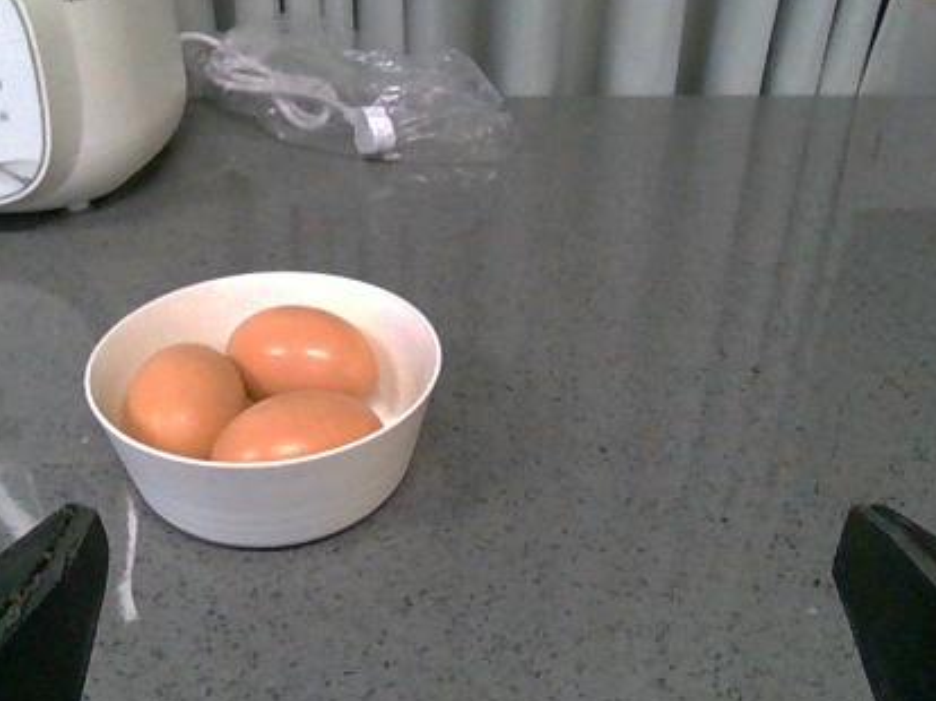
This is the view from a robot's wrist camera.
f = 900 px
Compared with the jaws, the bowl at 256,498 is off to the left.
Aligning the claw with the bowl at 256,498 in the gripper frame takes 1.8 inches left and 4.1 inches down.
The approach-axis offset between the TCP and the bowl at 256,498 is 4.9 inches.
